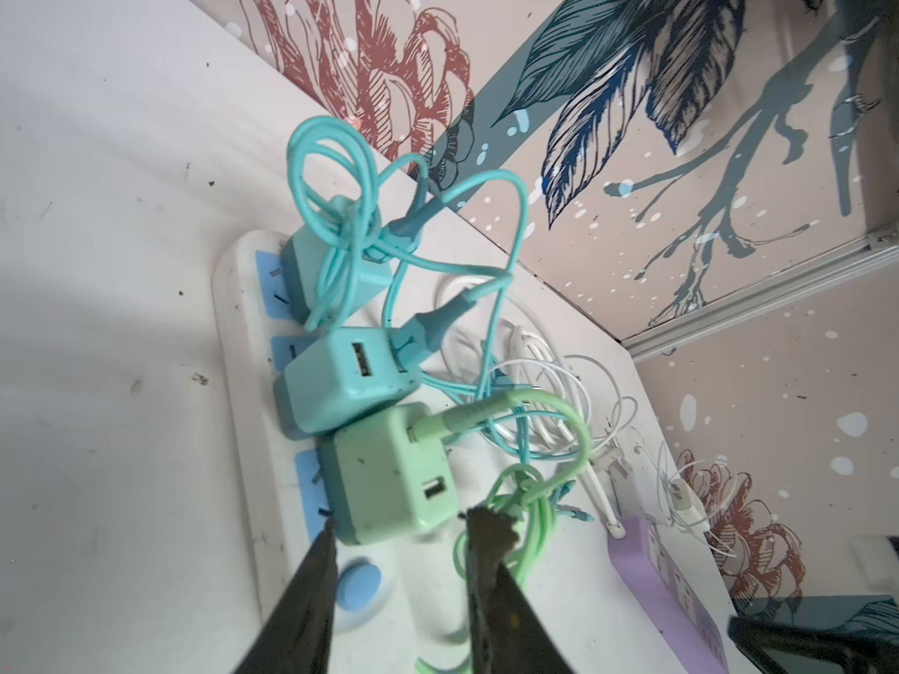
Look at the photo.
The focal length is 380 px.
Query: Which direction, right or left, in the camera's frame, would you tell someone to slide the gripper so it sits level with the white power strip at x=246, y=443 side to side?
(A) right (B) left
Result: B
Query: If you stuck a marker halfway between the green charger at x=381, y=483 and the white power strip at x=246, y=443, which side of the marker would the white power strip at x=246, y=443 be on, right or left?
(A) right (B) left
Result: B
